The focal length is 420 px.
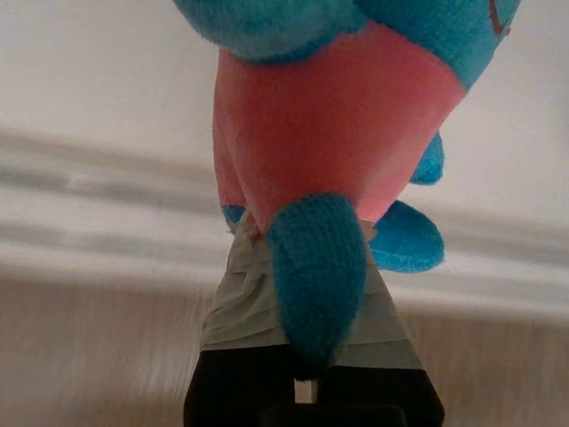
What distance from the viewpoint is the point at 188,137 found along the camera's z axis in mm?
299

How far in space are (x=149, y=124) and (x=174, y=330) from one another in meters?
0.220

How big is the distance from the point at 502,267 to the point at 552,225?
0.065 m

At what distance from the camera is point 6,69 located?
25.0 cm

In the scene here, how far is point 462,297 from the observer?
0.439 metres

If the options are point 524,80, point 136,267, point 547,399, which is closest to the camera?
point 136,267

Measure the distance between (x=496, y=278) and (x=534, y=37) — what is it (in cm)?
22.8

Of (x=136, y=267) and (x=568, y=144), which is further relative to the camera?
(x=568, y=144)

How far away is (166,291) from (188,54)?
0.738 ft

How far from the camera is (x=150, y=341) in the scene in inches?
16.11

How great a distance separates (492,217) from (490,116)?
0.098 metres

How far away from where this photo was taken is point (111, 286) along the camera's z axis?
38.1 centimetres

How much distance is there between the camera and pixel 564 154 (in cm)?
42.1

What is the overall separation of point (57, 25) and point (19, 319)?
0.259m

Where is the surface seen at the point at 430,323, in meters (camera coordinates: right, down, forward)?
(0.178, 0.136, 0.528)

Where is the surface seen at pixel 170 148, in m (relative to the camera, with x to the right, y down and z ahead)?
(-0.082, -0.046, 0.298)

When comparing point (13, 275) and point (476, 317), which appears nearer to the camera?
point (13, 275)

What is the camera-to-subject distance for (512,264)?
0.450m

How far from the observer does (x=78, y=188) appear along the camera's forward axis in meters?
0.287

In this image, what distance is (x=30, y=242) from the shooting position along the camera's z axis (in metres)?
0.288

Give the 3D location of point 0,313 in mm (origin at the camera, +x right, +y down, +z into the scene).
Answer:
(-253, 89, 354)

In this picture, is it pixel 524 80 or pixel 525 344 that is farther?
pixel 525 344

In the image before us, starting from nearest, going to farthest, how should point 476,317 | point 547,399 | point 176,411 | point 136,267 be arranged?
point 136,267 → point 176,411 → point 476,317 → point 547,399
